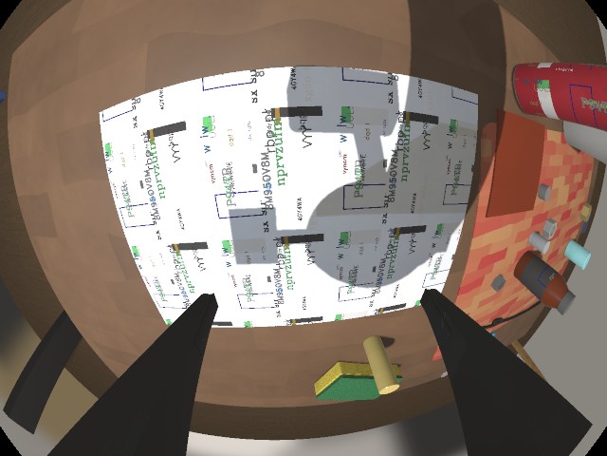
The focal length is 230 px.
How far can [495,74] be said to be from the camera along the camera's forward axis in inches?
4.41

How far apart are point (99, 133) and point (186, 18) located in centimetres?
10.5

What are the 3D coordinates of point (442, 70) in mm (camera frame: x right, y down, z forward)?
(102, -115, 115)

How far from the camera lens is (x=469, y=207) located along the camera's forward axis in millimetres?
165

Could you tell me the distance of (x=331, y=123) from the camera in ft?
0.426

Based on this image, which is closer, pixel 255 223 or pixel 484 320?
pixel 255 223

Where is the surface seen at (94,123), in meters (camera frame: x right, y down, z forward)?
(-0.161, -0.080, 0.107)

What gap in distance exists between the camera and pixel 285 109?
124 millimetres

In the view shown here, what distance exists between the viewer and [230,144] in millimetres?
130

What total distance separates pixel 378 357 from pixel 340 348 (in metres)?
0.047

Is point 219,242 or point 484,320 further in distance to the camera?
point 484,320

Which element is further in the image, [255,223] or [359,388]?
[359,388]

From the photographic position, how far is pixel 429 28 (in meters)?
0.099

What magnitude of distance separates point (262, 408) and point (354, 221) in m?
2.708

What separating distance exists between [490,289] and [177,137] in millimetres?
373

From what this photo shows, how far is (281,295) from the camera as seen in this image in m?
0.185

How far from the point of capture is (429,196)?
15.7 centimetres
